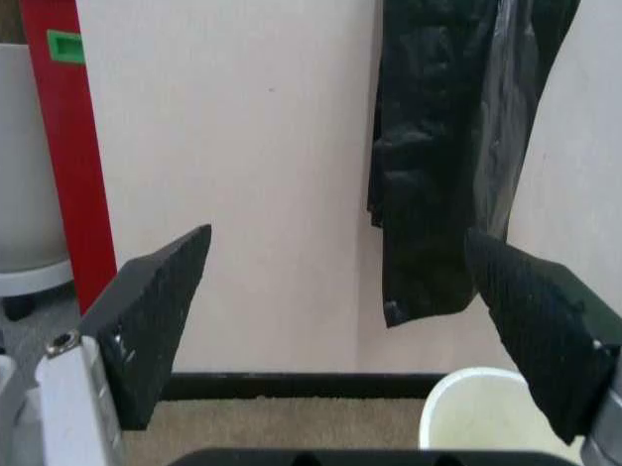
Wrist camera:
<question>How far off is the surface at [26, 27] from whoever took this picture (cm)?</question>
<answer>Depth: 59.9 cm.</answer>
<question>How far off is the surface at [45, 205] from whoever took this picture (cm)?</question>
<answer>Depth: 75.6 cm.</answer>
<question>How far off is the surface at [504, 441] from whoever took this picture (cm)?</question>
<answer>Depth: 44.3 cm.</answer>
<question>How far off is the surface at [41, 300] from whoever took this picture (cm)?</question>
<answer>Depth: 87.3 cm.</answer>
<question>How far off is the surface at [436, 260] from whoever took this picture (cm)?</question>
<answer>Depth: 50.2 cm.</answer>
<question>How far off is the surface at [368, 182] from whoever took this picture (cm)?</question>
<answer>Depth: 51.7 cm.</answer>
